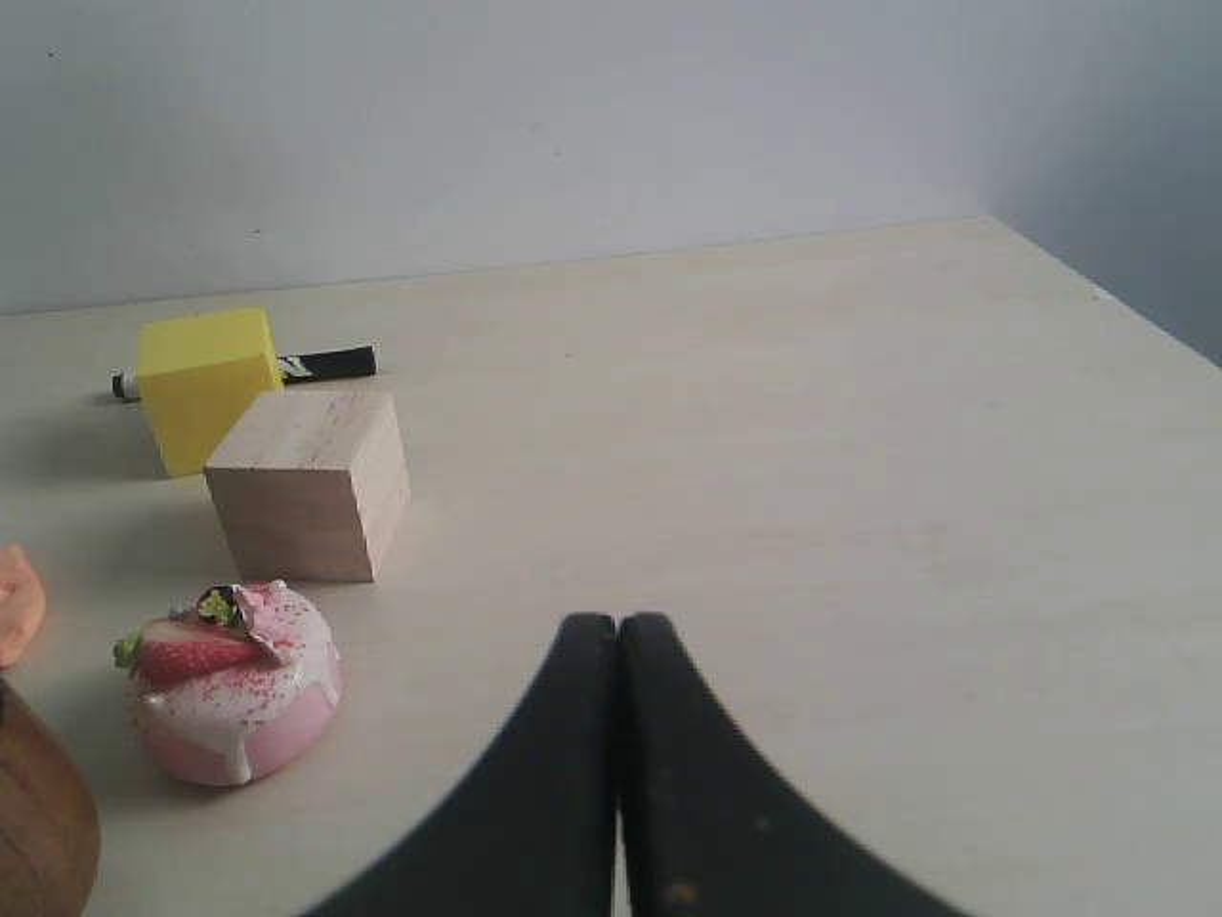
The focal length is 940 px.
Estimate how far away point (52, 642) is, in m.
0.377
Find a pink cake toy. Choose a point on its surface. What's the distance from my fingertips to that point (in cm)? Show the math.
Where the fingertips would meet: at (620, 685), depth: about 12.0 cm
Pink cake toy: at (235, 688), depth: about 30.0 cm
Ahead = object depth - fingertip depth = 30.0 - 12.0 = 18.0 cm
Right of the fingertips: about -12.0 cm
Down from the fingertips: about 5.1 cm
Straight-line distance = sqrt(ahead^2 + right^2 + down^2) = sqrt(18.0^2 + (-12.0)^2 + 5.1^2) = 22.2 cm
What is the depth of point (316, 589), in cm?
39.9
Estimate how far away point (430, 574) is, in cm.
40.5
